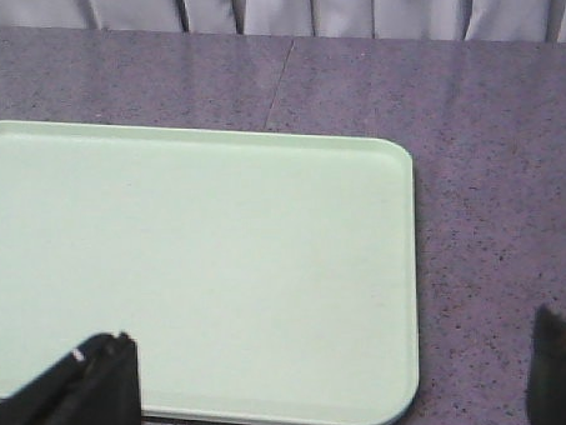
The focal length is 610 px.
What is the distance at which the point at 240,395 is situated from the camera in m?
0.329

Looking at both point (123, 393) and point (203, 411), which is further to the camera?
point (203, 411)

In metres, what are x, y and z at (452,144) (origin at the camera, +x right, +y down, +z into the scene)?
(0.145, -0.058, 0.518)

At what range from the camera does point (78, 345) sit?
365mm

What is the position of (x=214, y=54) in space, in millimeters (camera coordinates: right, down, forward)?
(-76, -175, 685)

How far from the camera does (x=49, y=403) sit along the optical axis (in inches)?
3.52

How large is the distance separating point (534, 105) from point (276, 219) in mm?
290

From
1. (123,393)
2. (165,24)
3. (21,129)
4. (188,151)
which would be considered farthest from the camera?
(165,24)

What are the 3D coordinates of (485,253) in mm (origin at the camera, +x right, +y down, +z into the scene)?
(137, 27, 410)

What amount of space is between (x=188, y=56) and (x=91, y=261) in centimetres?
34.1

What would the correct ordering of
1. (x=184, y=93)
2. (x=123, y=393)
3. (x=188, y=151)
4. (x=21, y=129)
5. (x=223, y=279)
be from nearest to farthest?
(x=123, y=393), (x=223, y=279), (x=188, y=151), (x=21, y=129), (x=184, y=93)

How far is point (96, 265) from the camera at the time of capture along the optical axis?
0.409 metres

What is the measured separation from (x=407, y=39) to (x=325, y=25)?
0.097 metres

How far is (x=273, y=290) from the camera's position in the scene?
0.387 meters

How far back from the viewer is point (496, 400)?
1.054 feet

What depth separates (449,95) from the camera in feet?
1.935

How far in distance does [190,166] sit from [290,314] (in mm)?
176

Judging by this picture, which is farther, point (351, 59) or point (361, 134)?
point (351, 59)

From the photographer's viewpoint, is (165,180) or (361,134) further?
(361,134)

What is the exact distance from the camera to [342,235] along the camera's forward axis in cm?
42.5

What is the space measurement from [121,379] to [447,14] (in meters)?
0.670

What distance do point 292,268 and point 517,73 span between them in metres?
0.367

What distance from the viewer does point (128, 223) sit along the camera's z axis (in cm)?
44.0
